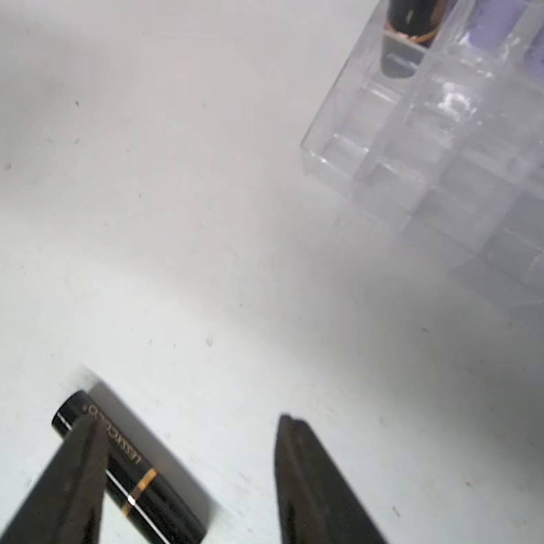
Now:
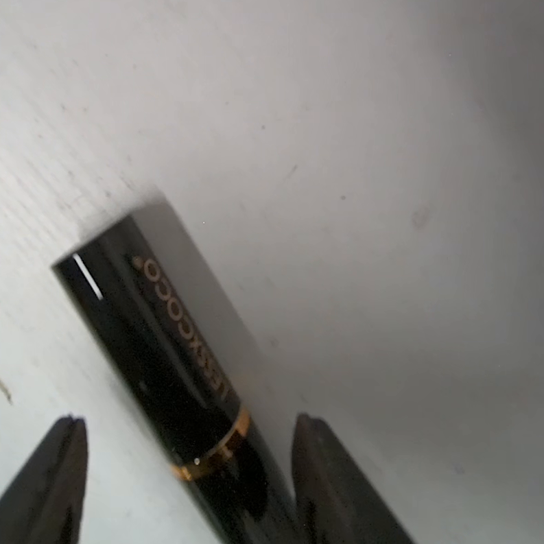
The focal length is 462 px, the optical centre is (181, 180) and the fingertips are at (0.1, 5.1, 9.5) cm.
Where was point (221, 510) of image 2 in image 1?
[146, 523]
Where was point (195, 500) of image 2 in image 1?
[131, 519]
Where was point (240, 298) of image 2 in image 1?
[146, 418]
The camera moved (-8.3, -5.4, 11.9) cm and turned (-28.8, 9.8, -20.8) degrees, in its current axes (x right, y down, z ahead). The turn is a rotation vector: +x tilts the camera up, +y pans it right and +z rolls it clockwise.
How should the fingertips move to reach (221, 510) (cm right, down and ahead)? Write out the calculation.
Match in image 1: (146, 523)
Lens distortion: small
With the camera's turn undone = (146, 523) rotated by (28.8, -9.8, 20.8) degrees = (14, 213)
Parallax in y = 213 - 510 = -297 px
Pixels from centre = 213 - 180 = 33 px
Depth = (focal length × move down - pixels from centre × move ahead) / parallax = (462 × (-5.4) - 33 × 11.9) / (-297) = (-2494.8 - 392.7) / (-297) = -2887.5 / (-297) = 9.7 cm
Right of the camera ≈ 0.8 cm
Down from the camera ≈ 6.5 cm
From the fingertips = (right, down, depth) - fingertips = (0.8, 6.5, 9.7) - (0.1, 5.1, 9.5) = (0.7, 1.4, 0.2) cm
Between the fingers? maybe
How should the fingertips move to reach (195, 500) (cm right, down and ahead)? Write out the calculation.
Match in image 1: (131, 519)
Lens distortion: small
With the camera's turn undone = (131, 519) rotated by (28.8, -9.8, 20.8) degrees = (2, 207)
Parallax in y = 207 - 500 = -293 px
Pixels from centre = 207 - 180 = 27 px
Depth = (focal length × move down - pixels from centre × move ahead) / parallax = (462 × (-5.4) - 27 × 11.9) / (-293) = (-2494.8 - 321.3) / (-293) = -2816.1 / (-293) = 9.6 cm
Right of the camera ≈ 0.3 cm
Down from the camera ≈ 6.2 cm
From the fingertips = (right, down, depth) - fingertips = (0.3, 6.2, 9.6) - (0.1, 5.1, 9.5) = (0.2, 1.1, 0.1) cm
Between the fingers? maybe
